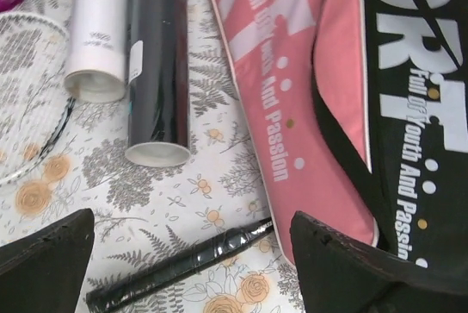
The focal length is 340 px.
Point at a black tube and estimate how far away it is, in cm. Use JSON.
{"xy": [159, 66], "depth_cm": 34.7}
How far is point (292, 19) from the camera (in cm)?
33.6
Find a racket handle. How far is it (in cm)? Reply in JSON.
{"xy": [103, 300], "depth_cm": 31.4}
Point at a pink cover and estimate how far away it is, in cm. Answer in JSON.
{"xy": [266, 3], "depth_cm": 36.9}
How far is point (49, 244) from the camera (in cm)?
10.5
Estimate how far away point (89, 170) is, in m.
0.374
